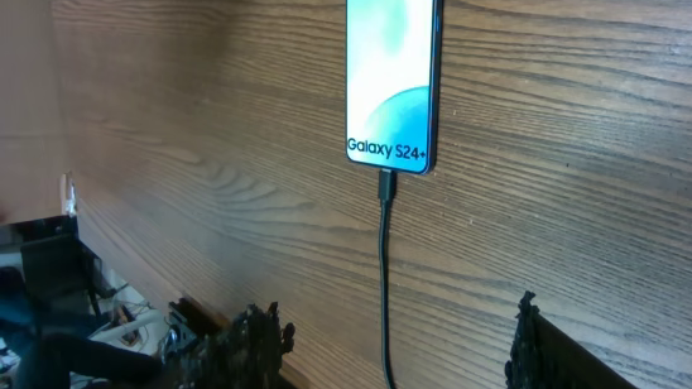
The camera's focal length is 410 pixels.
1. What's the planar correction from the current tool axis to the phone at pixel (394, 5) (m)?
Just 0.005 m to the left and 0.065 m up.
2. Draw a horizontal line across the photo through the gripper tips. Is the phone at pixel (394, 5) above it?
Yes.
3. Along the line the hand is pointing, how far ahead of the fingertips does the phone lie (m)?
0.216 m.
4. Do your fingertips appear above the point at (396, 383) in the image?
Yes.
